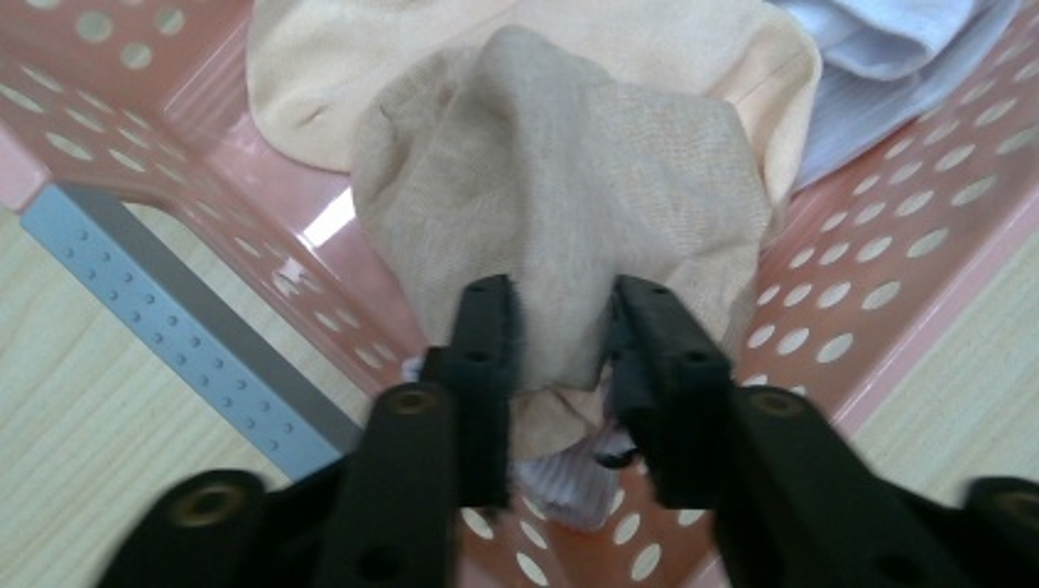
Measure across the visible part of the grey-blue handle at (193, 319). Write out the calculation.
Real size ≈ 1.6 cm
Edges: (160, 356), (217, 295)
Size in pixels = √((217 - 160)² + (356 - 295)²) = 83 px
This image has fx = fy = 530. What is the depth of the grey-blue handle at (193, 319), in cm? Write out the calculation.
Distance = focal length × real size / size in pixels = 530 × 1.6 / 83 = 10.2 cm
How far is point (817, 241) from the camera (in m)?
0.159
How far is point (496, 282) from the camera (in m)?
0.100
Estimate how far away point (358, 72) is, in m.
0.179
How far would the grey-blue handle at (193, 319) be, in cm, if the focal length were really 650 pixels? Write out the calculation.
Distance = focal length × real size / size in pixels = 650 × 1.6 / 83 = 12.5 cm
